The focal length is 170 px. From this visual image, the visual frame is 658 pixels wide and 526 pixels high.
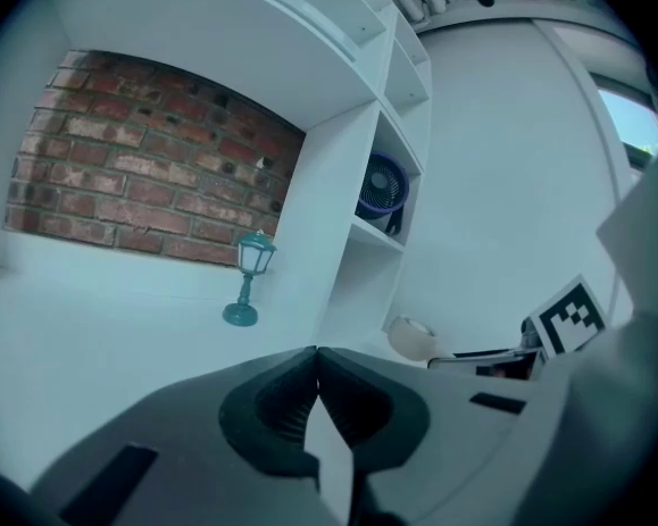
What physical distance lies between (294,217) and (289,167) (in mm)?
246

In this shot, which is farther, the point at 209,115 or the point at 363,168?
the point at 209,115

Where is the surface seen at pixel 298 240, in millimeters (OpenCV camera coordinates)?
(-67, -50, 369)

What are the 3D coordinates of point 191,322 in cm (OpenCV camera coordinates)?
(-25.8, 11.4, 26.0)

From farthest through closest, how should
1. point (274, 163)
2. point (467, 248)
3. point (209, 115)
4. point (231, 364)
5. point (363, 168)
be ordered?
point (467, 248)
point (274, 163)
point (209, 115)
point (363, 168)
point (231, 364)

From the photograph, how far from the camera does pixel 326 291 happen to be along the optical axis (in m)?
0.296

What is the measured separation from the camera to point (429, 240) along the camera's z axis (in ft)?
2.095

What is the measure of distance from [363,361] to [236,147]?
0.552 metres

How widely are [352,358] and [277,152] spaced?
1.904 ft

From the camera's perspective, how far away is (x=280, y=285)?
15.50 inches

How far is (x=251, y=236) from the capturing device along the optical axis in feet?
0.986

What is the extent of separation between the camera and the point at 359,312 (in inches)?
21.81

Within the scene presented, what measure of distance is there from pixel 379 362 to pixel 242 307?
0.327m

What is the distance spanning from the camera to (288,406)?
7.2cm

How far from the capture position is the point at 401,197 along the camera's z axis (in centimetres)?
37.4

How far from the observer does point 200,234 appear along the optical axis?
38.5cm

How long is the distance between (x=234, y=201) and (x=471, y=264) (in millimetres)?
806

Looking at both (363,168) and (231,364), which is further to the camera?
(363,168)

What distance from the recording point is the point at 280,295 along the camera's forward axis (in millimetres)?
390

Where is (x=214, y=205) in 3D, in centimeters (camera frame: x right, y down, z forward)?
(-30.7, -15.6, 39.1)

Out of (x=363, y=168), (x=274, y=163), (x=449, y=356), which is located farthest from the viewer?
(x=274, y=163)

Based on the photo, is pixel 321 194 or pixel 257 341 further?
pixel 321 194

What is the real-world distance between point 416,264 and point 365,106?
1.884ft
